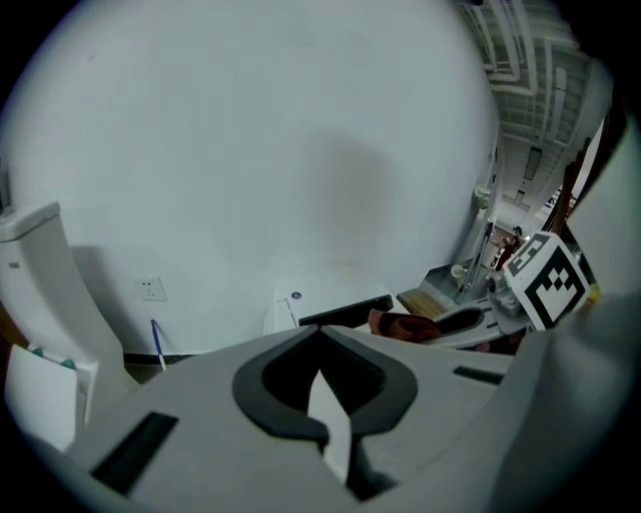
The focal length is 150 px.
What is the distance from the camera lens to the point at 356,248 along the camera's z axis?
0.562m

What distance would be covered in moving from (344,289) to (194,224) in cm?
39.5

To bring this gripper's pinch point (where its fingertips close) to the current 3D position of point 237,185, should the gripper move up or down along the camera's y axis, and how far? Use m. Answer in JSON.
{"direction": "up", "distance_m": 0.208}

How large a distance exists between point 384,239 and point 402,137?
1.321 ft

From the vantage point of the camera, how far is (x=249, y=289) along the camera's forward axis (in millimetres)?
438

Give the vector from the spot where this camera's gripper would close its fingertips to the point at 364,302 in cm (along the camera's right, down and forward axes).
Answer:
(10.4, 6.1, 24.3)

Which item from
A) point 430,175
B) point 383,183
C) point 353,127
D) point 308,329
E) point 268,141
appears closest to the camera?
point 308,329

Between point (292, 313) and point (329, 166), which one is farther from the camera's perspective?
point (329, 166)

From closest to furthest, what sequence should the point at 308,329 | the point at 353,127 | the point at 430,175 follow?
1. the point at 308,329
2. the point at 353,127
3. the point at 430,175

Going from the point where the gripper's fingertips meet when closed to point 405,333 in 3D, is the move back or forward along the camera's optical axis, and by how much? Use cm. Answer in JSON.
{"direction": "forward", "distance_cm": 3.4}

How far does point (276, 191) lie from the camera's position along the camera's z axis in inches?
13.48

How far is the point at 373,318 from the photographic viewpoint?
0.184 m

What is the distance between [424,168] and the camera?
528 mm

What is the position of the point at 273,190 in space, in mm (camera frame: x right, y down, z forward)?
(-106, -154, 338)

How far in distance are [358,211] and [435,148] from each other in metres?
0.530

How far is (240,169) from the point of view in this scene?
0.283m

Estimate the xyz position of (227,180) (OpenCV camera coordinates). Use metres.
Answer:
(-0.196, -0.162, 0.281)

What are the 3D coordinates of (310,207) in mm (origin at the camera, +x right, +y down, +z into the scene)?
(-20, -130, 403)

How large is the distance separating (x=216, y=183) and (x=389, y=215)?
1.899 ft

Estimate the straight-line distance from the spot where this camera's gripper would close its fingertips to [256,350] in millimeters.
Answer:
57

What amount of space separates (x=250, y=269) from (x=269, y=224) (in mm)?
139

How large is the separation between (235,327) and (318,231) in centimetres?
44.9

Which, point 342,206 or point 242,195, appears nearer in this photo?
point 242,195

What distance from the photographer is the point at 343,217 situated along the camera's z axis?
1.532ft

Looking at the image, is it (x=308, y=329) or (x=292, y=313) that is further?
(x=292, y=313)

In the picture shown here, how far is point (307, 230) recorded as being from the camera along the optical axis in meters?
0.434

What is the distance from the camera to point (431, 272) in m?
1.143
